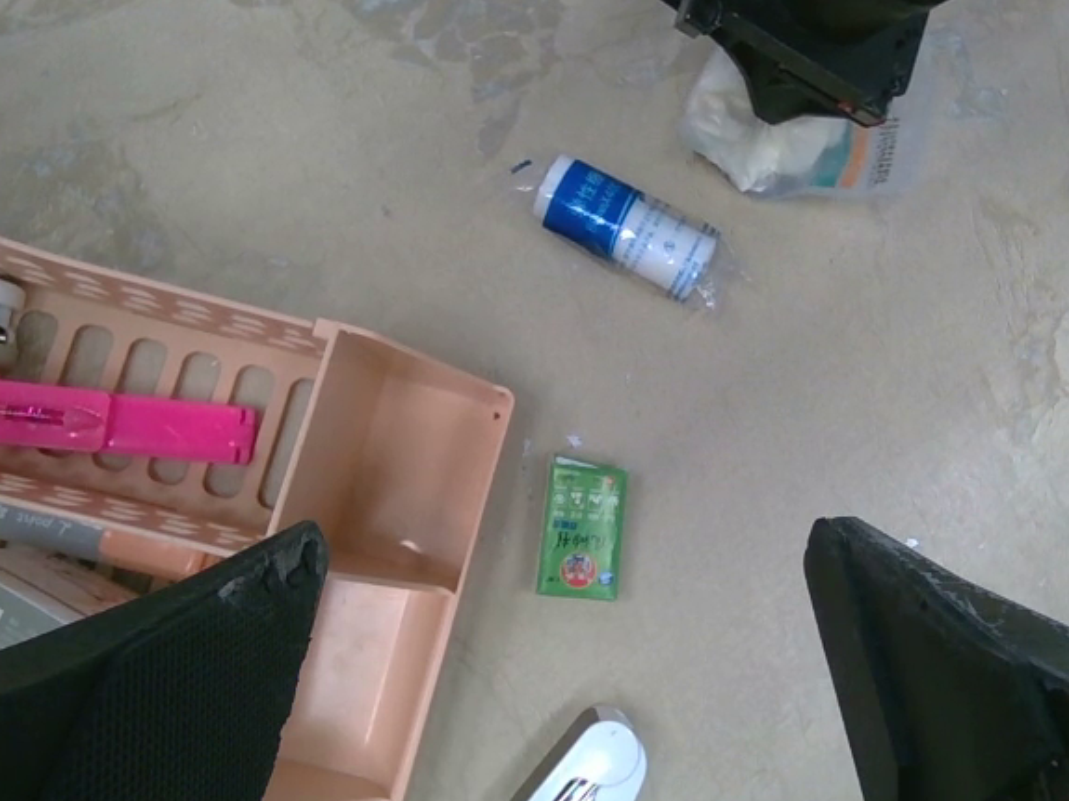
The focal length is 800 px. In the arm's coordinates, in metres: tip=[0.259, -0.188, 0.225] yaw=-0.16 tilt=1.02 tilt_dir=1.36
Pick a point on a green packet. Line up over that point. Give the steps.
Green packet: at (580, 532)
Going straight down, the gripper lands at: (564, 544)
Error right in the image ≈ 0.007 m
Error up in the image ≈ 0.005 m
Image right, in the arm's axes = (cos(yaw), sin(yaw)) = (cos(-0.16), sin(-0.16)) = (0.987, -0.159)
Image up, in the arm's axes = (-sin(yaw), cos(yaw)) = (0.159, 0.987)
Move = error right × image right + error up × image up = 0.007 × (0.987, -0.159) + 0.005 × (0.159, 0.987) = (0.008, 0.004) m
Target = tip + move = (0.259, -0.188) + (0.008, 0.004) = (0.267, -0.184) m
Length of the move = √(0.008² + 0.004²) = 0.009 m
Lined up before the move (within 0.02 m)? 0.009 < 0.02, so yes
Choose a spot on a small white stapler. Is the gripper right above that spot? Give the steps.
Small white stapler: at (580, 788)
Going straight down, the gripper lands at: (564, 544)
Error right in the image ≈ 0.008 m
Error up in the image ≈ -0.097 m
Image right, in the arm's axes = (cos(yaw), sin(yaw)) = (cos(-0.16), sin(-0.16)) = (0.987, -0.159)
Image up, in the arm's axes = (-sin(yaw), cos(yaw)) = (0.159, 0.987)
Move = error right × image right + error up × image up = 0.008 × (0.987, -0.159) + (-0.097) × (0.159, 0.987) = (-0.008, -0.097) m
Target = tip + move = (0.259, -0.188) + (-0.008, -0.097) = (0.251, -0.285) m
Length of the move = √((-0.008)² + (-0.097)²) = 0.097 m
Lined up (within 0.02 m)? 0.097 ≥ 0.02, so no
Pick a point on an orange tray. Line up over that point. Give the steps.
Orange tray: at (383, 426)
Going straight down, the gripper lands at: (564, 544)
Error right in the image ≈ -0.079 m
Error up in the image ≈ 0.051 m
Image right, in the arm's axes = (cos(yaw), sin(yaw)) = (cos(-0.16), sin(-0.16)) = (0.987, -0.159)
Image up, in the arm's axes = (-sin(yaw), cos(yaw)) = (0.159, 0.987)
Move = error right × image right + error up × image up = -0.079 × (0.987, -0.159) + 0.051 × (0.159, 0.987) = (-0.070, 0.063) m
Target = tip + move = (0.259, -0.188) + (-0.070, 0.063) = (0.189, -0.125) m
Length of the move = √((-0.070)² + 0.063²) = 0.094 m
Lined up before the move (within 0.02 m)? 0.094 ≥ 0.02, so no
